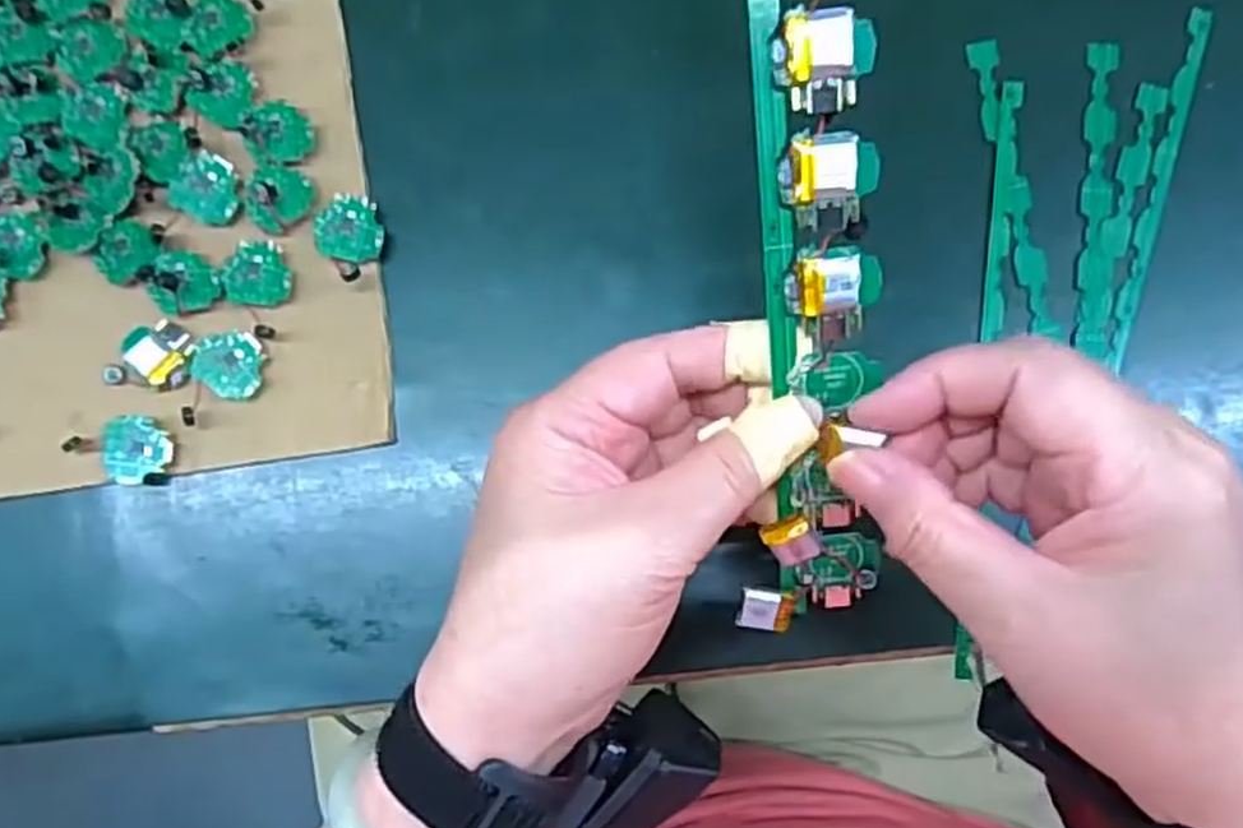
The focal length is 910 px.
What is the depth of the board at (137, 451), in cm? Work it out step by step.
Endpoints: (100, 451), (174, 451)
Physical size: about 2.7 cm
Size in pixels = 174 - 100 = 74 px
Distance from the camera = focal length * physical size / size in pixels = 910 * 2.7 / 74 = 33.2 cm
